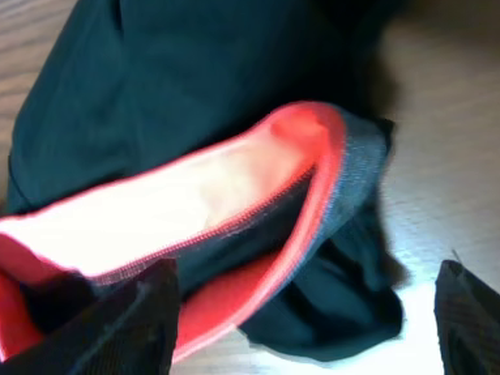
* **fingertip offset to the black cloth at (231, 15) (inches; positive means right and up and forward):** [-1.5, 1.6, 5.4]
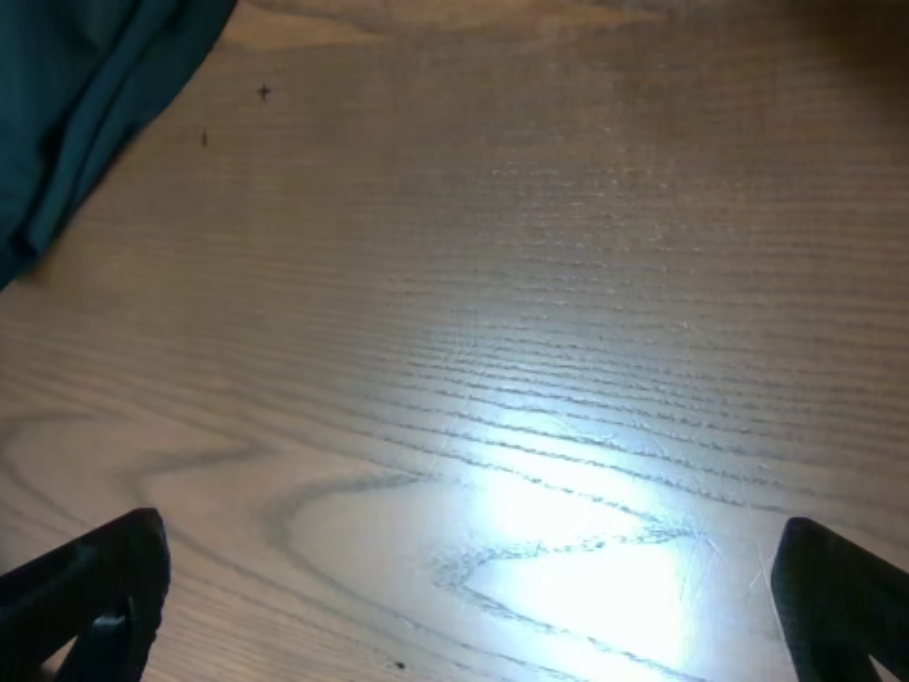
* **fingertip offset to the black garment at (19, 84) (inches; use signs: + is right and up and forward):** [-8.6, 2.4, 9.5]
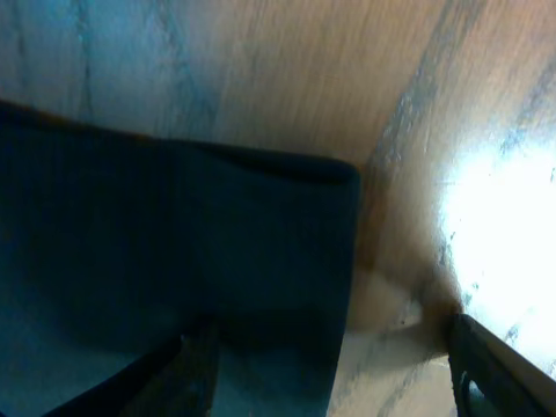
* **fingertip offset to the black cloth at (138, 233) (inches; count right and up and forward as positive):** [-1.8, 1.1, 0.2]
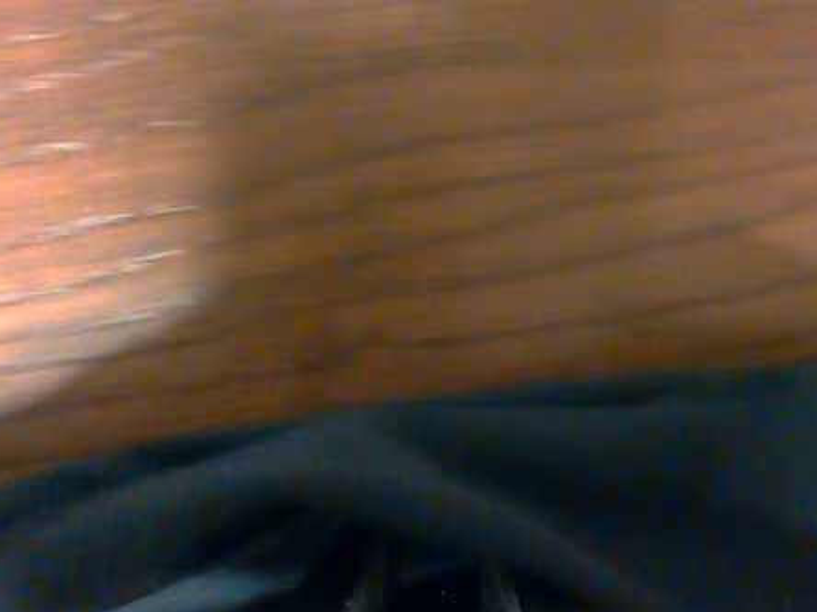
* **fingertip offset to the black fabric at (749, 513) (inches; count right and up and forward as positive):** [2.0, 0.1, 0.2]
